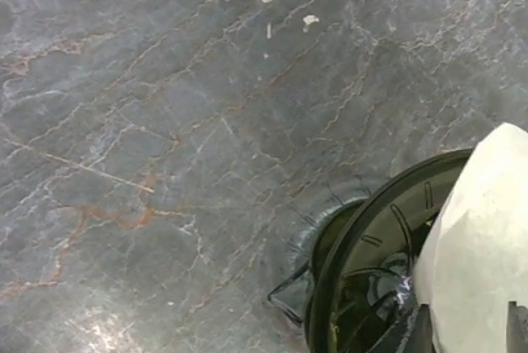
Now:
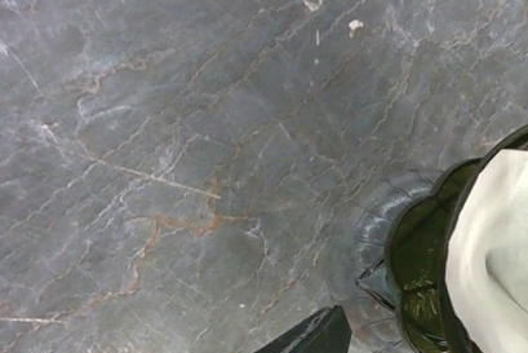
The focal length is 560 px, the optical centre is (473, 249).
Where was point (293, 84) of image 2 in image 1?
[239, 78]
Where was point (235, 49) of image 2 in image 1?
[179, 38]
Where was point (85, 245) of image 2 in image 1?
[4, 232]
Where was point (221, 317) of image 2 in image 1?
[147, 314]
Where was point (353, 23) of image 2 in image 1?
[308, 18]
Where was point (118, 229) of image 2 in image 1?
[40, 218]
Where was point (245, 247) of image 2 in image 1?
[178, 244]
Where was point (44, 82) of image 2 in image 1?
out of view
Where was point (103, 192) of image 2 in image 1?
[27, 178]
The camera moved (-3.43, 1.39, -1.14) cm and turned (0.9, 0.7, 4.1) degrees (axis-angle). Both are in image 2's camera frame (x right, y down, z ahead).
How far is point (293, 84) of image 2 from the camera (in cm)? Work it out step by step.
Match in image 1: (239, 78)
Lens distortion: small
Corrected for the turn = (239, 78) rotated by (-0.9, -0.7, -4.1) degrees = (221, 104)
Parallax in x = 221 − 293 = -72 px
Pixels from centre = 221 − 473 = -252 px
Depth = (focal length × move right − pixels from centre × move ahead) / parallax = (560 × (-3.43) − (-252) × (-1.14)) / (-72) = (-1920.8 − 287.28) / (-72) = -2208.08 / (-72) = 30.7 cm
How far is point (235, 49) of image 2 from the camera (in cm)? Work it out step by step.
Match in image 1: (179, 38)
Lens distortion: small
Corrected for the turn = (179, 38) rotated by (-0.9, -0.7, -4.1) degrees = (158, 68)
Parallax in x = 158 − 235 = -77 px
Pixels from centre = 158 − 473 = -315 px
Depth = (focal length × move right − pixels from centre × move ahead) / parallax = (560 × (-3.43) − (-315) × (-1.14)) / (-77) = (-1920.8 − 359.1) / (-77) = -2279.9 / (-77) = 29.6 cm
